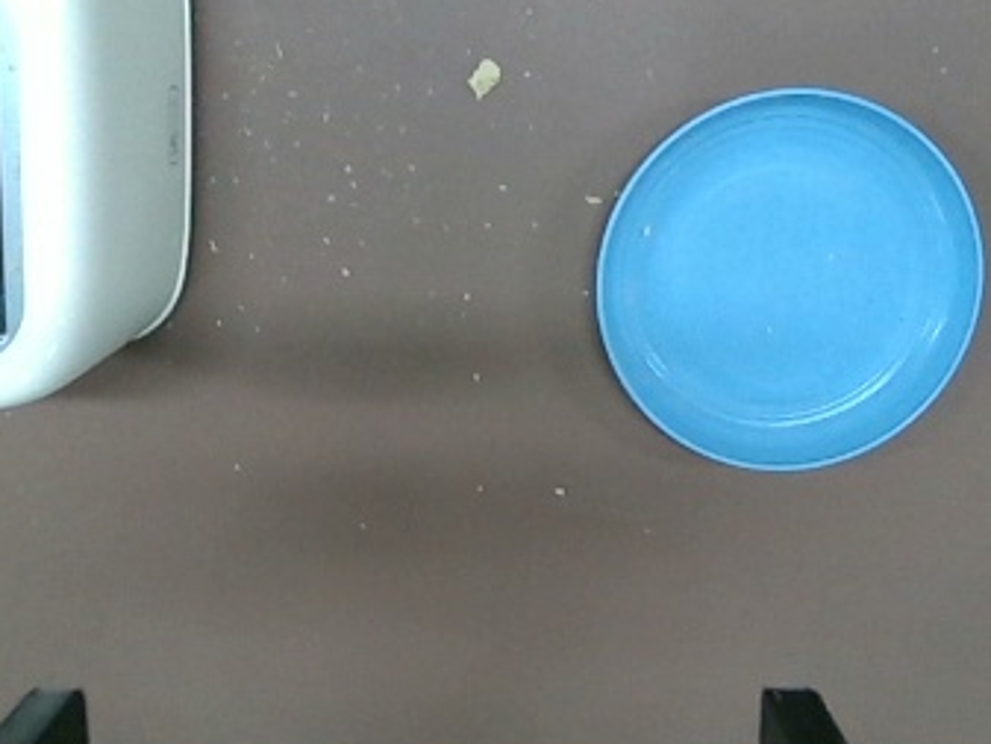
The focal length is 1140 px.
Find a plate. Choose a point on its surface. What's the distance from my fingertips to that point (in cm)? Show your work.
Where the fingertips would meet: at (429, 713), depth ≈ 16.4 cm
Plate: at (789, 269), depth ≈ 60.0 cm
Forward = object depth - fingertip depth = 60.0 - 16.4 = 43.6 cm
Right of the fingertips ≈ 16.2 cm
Down from the fingertips ≈ -6.9 cm
Total distance = √(forward² + right² + down²) = √(43.6² + 16.2² + (-6.9)²) = 47.0 cm
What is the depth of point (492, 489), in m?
0.627
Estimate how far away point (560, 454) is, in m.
0.623
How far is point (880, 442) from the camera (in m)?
0.601
